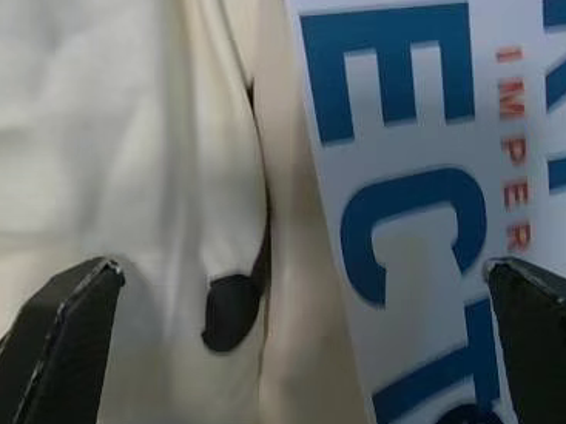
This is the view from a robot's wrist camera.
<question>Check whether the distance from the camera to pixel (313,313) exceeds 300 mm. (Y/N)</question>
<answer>N</answer>
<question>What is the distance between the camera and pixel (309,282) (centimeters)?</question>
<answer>~13.5 cm</answer>
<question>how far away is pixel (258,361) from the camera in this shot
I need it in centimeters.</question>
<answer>~13.8 cm</answer>
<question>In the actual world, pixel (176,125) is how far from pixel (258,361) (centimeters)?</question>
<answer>~5.6 cm</answer>
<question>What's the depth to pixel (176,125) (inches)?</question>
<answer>~4.6 in</answer>
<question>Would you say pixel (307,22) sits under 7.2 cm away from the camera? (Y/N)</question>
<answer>N</answer>
